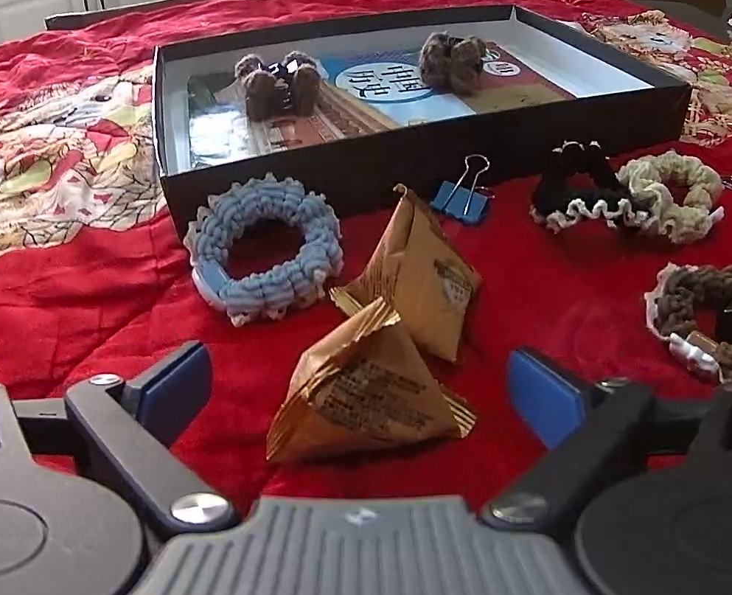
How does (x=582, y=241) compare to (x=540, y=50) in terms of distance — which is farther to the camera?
(x=540, y=50)

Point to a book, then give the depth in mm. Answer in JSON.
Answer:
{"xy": [368, 96], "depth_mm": 354}

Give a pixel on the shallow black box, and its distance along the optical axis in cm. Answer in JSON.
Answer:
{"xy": [420, 162], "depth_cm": 25.2}

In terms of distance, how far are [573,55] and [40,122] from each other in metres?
0.434

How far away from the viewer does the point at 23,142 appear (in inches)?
13.25

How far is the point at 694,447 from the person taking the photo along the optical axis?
0.240 feet

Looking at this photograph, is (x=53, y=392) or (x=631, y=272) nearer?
(x=53, y=392)

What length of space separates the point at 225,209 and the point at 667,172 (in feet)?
0.715

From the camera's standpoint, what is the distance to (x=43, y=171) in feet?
0.991

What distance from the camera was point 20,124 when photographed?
1.195 ft

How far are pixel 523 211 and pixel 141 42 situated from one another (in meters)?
0.445

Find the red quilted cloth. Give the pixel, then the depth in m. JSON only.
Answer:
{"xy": [0, 324], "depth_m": 0.201}

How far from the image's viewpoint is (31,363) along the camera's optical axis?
0.187 metres

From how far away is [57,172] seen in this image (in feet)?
0.973

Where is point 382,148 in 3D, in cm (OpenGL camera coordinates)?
(0.8, 6.7, -24.1)

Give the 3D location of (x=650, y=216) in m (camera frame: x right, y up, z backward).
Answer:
(0.129, 0.033, -0.223)

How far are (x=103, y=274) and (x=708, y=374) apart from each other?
0.248 metres

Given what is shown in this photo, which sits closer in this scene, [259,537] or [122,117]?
[259,537]

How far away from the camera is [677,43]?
19.02 inches

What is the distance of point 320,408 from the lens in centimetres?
14.8
